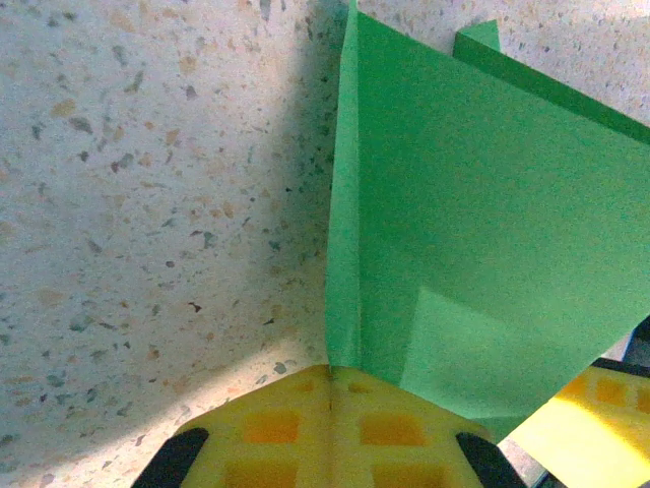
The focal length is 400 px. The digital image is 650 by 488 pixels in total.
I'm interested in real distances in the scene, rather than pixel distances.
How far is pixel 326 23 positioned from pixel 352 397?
0.254 feet

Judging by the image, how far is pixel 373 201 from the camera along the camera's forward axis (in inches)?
3.78

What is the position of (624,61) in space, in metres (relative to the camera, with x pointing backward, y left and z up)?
(-0.206, -0.157, 0.096)

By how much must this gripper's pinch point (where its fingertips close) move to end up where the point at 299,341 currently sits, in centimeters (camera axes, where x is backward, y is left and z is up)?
(-1.7, 0.8, 0.7)

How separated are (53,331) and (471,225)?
85mm

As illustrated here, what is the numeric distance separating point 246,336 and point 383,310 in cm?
3.6

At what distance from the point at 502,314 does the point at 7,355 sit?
0.098 meters

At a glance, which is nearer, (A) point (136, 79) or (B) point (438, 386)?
(A) point (136, 79)

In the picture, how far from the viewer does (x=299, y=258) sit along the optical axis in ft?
0.331

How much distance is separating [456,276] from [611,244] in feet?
0.102

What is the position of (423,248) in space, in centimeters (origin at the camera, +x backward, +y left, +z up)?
(-9.4, -2.3, -0.1)

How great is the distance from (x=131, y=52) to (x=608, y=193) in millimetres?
89

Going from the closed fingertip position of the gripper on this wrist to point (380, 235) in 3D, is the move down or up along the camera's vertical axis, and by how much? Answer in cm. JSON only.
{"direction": "up", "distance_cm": 3.6}

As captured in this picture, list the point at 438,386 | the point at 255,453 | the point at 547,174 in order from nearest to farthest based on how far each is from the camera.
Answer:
the point at 255,453
the point at 547,174
the point at 438,386

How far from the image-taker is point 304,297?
0.106 m

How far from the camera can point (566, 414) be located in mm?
130

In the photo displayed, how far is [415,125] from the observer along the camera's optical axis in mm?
85

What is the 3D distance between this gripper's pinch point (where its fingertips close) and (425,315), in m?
0.030

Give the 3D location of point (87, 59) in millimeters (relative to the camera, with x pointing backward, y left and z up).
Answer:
(-60, 37, 28)

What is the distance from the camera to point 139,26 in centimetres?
6.3

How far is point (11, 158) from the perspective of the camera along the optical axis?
0.190ft

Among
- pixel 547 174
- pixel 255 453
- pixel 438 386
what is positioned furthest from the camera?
pixel 438 386

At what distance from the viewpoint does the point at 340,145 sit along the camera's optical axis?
0.088m

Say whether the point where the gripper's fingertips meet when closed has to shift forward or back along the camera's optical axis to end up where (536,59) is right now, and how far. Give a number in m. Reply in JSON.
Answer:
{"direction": "forward", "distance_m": 0.055}

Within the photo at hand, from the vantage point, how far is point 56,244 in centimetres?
6.5

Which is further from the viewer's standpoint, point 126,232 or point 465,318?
point 465,318

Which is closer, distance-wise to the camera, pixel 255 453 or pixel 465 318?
pixel 255 453
